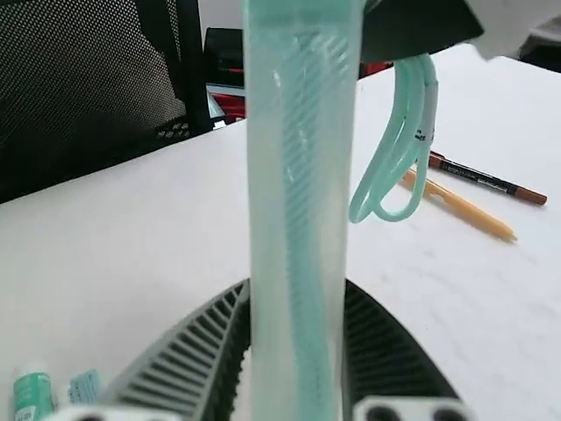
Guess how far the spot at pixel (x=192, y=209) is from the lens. It's about 39 centimetres away.
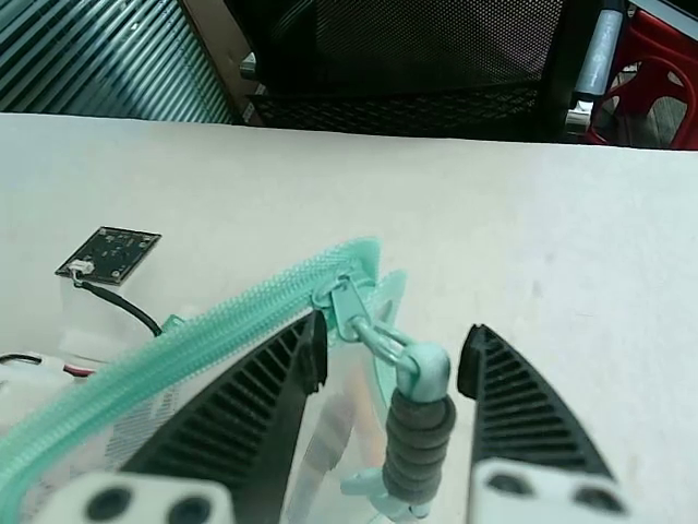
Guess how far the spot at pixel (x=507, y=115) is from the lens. It's about 69 centimetres away.
